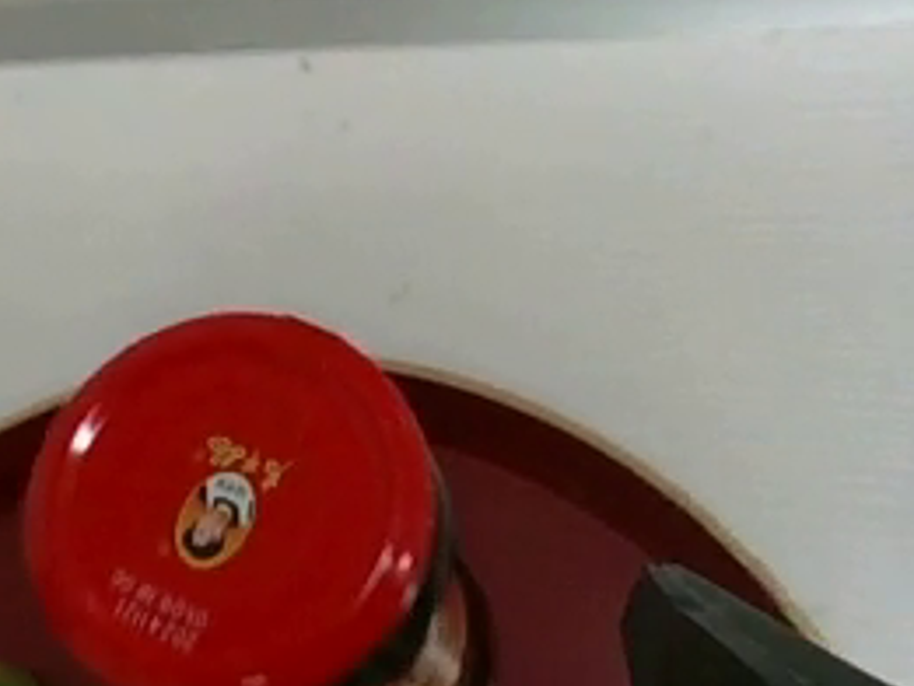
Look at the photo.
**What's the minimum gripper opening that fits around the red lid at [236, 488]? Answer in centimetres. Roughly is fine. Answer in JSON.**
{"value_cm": 6}

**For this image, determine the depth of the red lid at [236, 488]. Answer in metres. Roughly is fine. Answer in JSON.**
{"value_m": 0.22}

